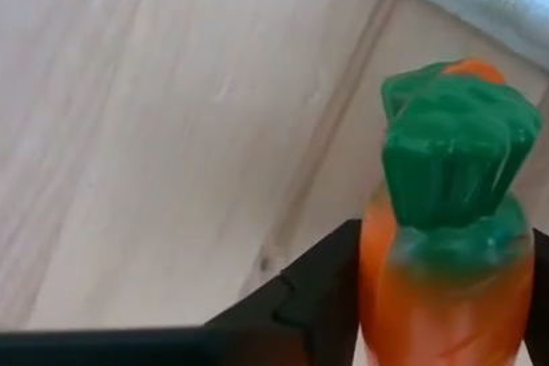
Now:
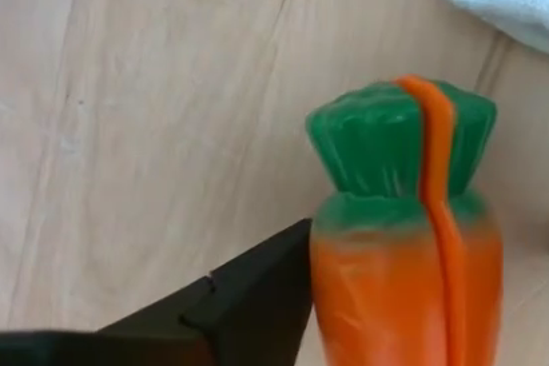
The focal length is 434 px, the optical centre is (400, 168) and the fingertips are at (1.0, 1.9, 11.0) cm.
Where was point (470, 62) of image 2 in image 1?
[361, 1]
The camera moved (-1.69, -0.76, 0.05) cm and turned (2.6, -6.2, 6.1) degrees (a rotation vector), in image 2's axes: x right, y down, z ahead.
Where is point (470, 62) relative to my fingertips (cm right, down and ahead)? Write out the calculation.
Same point in image 1: (361, 1)
Lens distortion: small
Corrected for the turn = (361, 1) rotated by (-2.6, 6.2, -6.1) degrees = (392, 27)
Shift in x = 392 - 470 = -78 px
Pixels from centre = 392 - 400 = -8 px
Depth = (focal length * move right - pixels from centre * move ahead) / shift = (434 * (-1.69) - (-8) * 0.05) / (-78) = (-733.46 - (-0.4)) / (-78) = -733.06 / (-78) = 9.4 cm
Right of the camera = (x - centre x) * depth / focal length = (470 - 400) * 9.4 / 434 = 1.5 cm
Down from the camera = (y - centre y) * depth / focal length = (62 - 168) * 9.4 / 434 = -2.3 cm
From the fingertips = (right, down, depth) - fingertips = (1.5, -2.3, 9.4) - (1.0, 1.9, 11.0) = (0.5, -4.2, -1.6) cm
Is that point where the fingertips would close? no
